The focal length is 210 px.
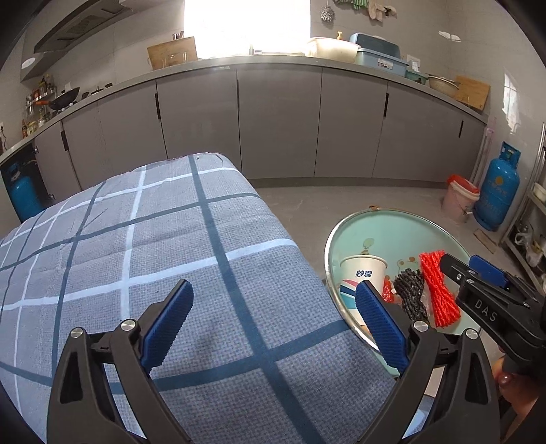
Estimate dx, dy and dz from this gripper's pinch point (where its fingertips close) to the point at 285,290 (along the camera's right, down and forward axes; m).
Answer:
(0.010, 0.020, 0.038)

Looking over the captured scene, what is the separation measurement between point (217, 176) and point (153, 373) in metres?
0.296

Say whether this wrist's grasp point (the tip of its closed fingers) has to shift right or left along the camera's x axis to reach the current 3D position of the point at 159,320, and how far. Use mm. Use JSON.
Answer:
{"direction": "left", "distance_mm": 48}

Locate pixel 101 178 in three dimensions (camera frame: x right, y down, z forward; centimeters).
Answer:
(-114.1, -30.4, 103.2)

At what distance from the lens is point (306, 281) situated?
175 millimetres

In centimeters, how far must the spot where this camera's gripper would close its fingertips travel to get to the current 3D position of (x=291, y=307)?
4.2

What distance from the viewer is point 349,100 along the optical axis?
938mm

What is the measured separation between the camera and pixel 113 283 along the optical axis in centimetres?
16.3

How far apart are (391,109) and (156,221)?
4.259 feet

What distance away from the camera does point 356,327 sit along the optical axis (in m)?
0.141

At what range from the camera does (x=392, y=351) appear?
0.211 ft

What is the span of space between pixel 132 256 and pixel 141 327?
0.531ft

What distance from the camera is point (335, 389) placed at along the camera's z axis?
0.102 metres

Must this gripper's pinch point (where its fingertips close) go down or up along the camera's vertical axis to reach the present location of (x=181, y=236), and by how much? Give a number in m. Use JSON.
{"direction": "up", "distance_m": 0.022}

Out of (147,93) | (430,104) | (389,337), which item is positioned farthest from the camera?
(430,104)

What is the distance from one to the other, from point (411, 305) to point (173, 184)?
0.388 metres

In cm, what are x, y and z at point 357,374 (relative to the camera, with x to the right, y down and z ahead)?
(5.7, 10.2, 10.9)

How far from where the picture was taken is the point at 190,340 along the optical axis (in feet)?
0.431

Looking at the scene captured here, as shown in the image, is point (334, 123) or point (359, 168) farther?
point (359, 168)

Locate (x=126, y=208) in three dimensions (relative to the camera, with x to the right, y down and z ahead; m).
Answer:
(-0.224, -0.024, 0.263)

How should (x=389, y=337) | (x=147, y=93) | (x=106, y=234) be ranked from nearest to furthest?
1. (x=389, y=337)
2. (x=106, y=234)
3. (x=147, y=93)

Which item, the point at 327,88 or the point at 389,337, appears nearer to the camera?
the point at 389,337

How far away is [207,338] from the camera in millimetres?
135

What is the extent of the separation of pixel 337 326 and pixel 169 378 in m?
0.130

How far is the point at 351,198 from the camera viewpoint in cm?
120.8

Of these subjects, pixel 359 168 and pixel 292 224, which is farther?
pixel 359 168

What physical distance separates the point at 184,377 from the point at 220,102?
1.085 m
